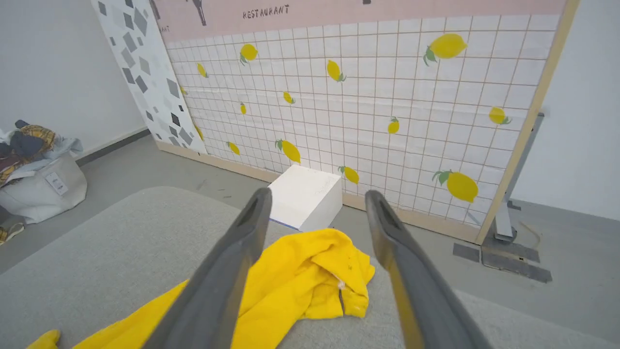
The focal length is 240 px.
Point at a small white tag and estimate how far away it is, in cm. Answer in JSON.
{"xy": [52, 178], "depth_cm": 108.9}
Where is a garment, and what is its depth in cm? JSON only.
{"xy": [311, 267], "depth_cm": 29.7}
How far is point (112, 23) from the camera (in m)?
1.097
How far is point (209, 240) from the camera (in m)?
0.380
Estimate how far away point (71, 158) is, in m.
1.214
